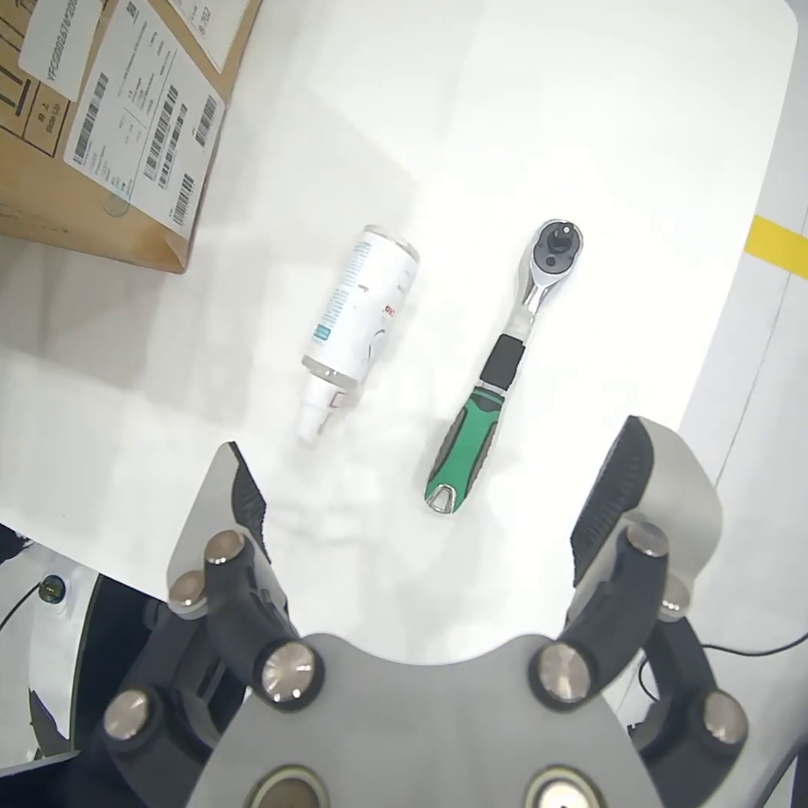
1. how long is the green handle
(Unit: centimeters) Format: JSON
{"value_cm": 8.3}
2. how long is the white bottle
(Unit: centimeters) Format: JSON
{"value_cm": 14.6}
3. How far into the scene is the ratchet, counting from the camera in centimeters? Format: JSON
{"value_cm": 22.6}
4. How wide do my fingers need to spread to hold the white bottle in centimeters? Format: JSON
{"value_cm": 4.0}
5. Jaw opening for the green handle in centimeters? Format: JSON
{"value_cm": 2.8}
